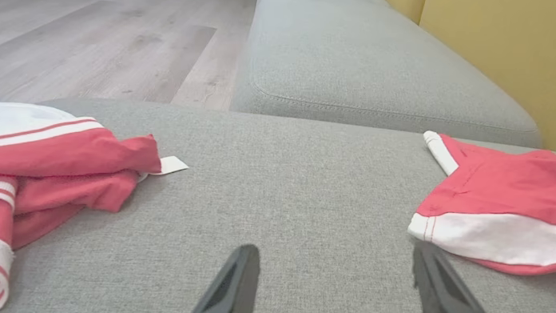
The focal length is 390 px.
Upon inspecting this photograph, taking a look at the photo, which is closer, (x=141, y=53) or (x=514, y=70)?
(x=514, y=70)

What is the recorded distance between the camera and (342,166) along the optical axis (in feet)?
1.16

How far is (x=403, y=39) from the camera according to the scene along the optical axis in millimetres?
979

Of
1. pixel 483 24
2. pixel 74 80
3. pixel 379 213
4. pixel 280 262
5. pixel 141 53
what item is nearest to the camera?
pixel 280 262

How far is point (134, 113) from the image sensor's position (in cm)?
43.8

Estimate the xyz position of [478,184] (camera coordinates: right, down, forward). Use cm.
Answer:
(17.0, 2.2, 31.4)

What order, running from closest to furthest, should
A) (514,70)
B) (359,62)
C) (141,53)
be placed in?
(359,62)
(514,70)
(141,53)

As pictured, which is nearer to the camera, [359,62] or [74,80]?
[359,62]

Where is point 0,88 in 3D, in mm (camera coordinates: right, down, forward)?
(-858, -204, 1365)

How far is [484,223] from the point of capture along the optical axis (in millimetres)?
252

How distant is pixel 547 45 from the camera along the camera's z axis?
2.507 ft

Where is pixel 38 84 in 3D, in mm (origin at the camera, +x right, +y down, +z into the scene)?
(-774, -227, 1426)

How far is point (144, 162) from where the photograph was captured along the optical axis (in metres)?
0.30

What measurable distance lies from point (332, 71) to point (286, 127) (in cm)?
29.9

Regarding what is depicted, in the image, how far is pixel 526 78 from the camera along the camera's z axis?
80.8 cm

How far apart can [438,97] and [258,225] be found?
20.49 inches

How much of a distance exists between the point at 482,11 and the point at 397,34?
26.4 cm

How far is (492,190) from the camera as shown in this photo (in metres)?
0.30

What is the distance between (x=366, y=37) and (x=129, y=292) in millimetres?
844

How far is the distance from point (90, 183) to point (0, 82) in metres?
1.40

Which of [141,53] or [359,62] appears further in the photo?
[141,53]

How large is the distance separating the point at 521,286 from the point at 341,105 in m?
0.44

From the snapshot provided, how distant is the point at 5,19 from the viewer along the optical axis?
2040 mm
